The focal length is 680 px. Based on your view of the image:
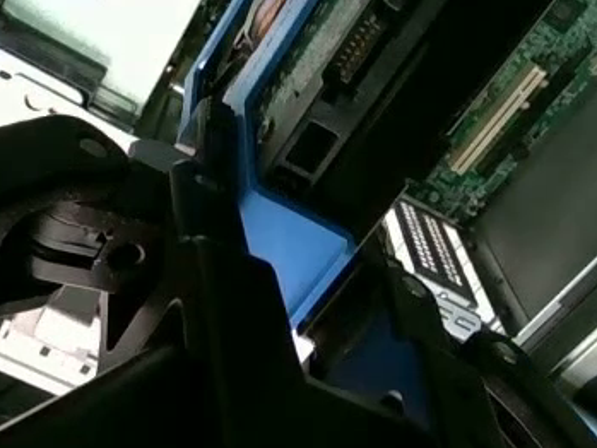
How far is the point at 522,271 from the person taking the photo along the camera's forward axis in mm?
429

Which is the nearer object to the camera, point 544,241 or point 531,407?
point 531,407

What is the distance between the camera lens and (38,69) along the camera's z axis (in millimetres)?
288

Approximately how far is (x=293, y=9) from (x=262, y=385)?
102 millimetres

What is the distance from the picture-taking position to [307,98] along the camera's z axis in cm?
13.4

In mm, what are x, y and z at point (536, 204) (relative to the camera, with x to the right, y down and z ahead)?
(152, -13, 451)

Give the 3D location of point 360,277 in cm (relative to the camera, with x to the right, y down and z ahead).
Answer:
(1.2, 1.1, 13.6)

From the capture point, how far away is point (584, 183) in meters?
0.413

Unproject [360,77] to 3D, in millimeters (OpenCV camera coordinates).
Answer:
(11, -27, 128)

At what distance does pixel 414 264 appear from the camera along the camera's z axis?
40.7 centimetres

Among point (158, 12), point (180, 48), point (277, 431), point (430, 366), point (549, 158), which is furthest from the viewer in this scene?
point (549, 158)

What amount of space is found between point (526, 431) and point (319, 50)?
80mm

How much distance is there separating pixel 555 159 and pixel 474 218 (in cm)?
7.6

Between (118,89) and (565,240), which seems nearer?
(118,89)

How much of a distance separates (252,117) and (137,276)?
2.29 inches

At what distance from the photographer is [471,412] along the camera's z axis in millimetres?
97

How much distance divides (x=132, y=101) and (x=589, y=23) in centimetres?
30.2

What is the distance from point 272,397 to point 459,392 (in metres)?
0.034

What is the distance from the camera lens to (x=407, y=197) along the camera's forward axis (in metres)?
0.501

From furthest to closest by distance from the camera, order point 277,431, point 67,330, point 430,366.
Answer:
point 67,330, point 430,366, point 277,431

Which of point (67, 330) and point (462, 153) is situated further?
point (67, 330)

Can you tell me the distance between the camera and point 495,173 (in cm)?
49.6

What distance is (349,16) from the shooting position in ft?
0.430
